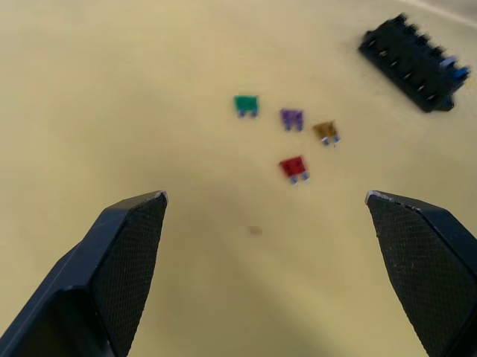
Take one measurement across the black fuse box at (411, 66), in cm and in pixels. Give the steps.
Real size ≈ 4.7 cm
Edge pixels: (396, 85), (431, 44)
Size in pixels = √((431 − 396)² + (85 − 44)²) = 54 px
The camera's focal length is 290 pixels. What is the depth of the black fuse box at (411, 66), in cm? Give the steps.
Distance from the camera = focal length × real size / size in pixels = 290 × 4.7 / 54 = 25.2 cm
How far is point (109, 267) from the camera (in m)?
0.063
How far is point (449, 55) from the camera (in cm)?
32.0
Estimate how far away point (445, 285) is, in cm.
6.5
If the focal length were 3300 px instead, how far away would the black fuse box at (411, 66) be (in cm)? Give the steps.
Distance from the camera = focal length × real size / size in pixels = 3300 × 4.7 / 54 = 287.2 cm
